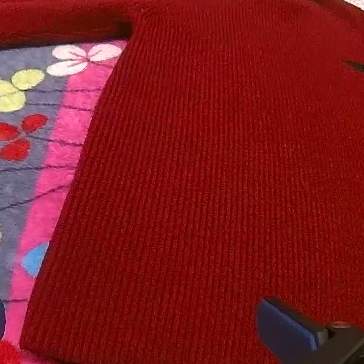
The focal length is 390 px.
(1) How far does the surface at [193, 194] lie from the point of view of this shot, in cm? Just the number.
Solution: 33
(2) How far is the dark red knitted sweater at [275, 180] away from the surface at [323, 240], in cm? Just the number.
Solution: 7
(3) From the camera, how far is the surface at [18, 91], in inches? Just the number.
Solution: 15
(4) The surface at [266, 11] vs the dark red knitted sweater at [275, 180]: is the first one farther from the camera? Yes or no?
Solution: Yes
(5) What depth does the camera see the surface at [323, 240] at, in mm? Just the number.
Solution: 330
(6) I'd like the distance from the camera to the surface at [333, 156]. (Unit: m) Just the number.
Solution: 0.38
